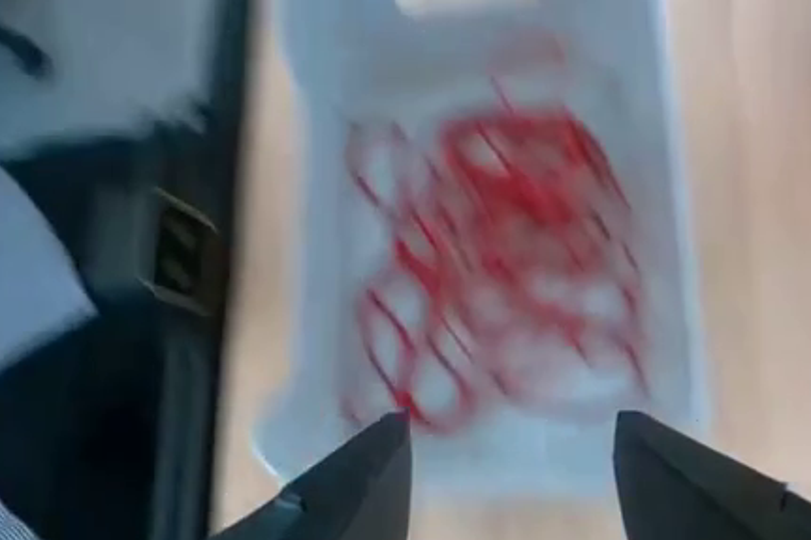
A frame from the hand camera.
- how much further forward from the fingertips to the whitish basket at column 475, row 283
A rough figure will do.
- Approx. 16 centimeters.
